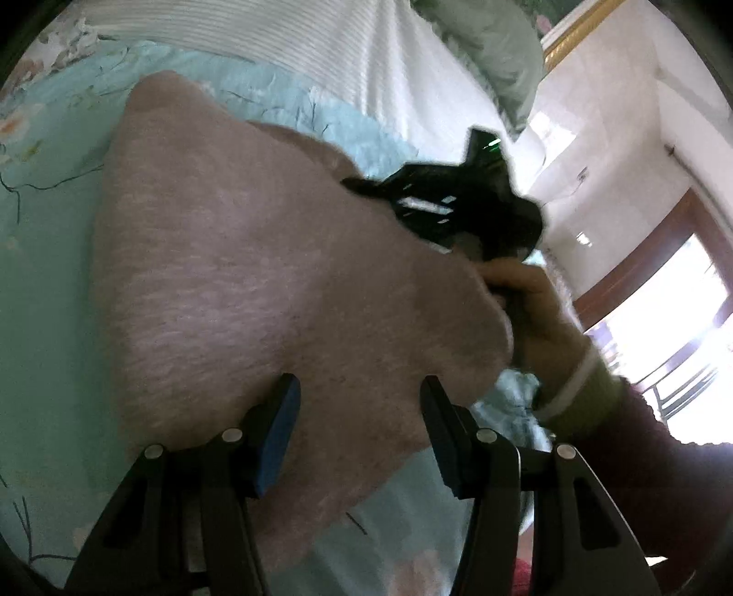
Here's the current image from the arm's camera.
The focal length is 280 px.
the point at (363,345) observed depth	0.139 m
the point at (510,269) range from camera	0.178 m
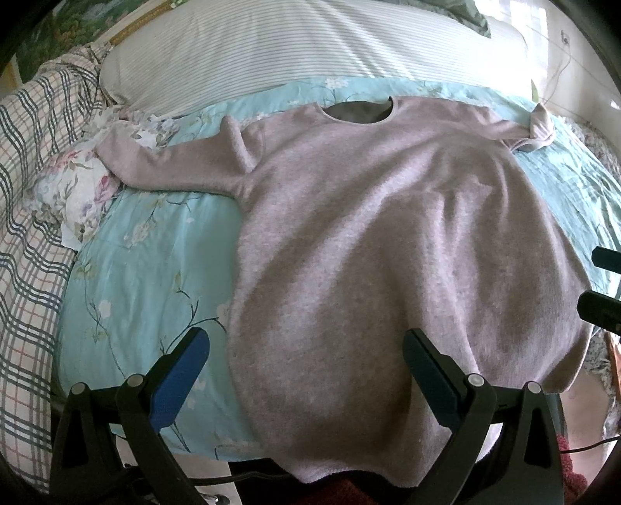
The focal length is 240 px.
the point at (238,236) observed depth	0.259 m
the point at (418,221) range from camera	0.209 m
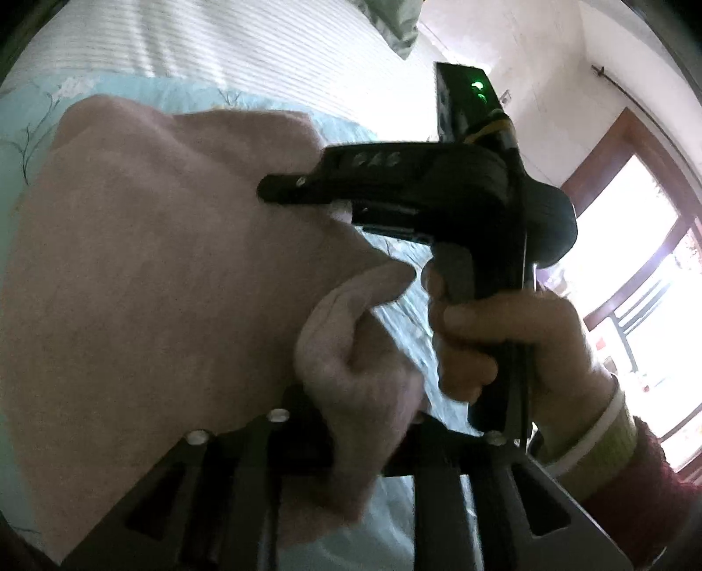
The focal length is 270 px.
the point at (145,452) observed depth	0.071 m
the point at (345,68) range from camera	0.358 m
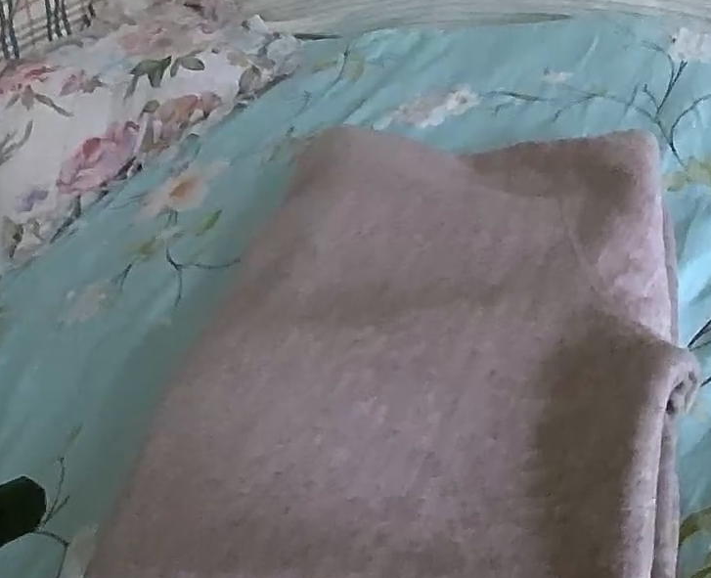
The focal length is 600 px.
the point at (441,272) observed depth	0.260 m
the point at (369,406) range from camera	0.221 m
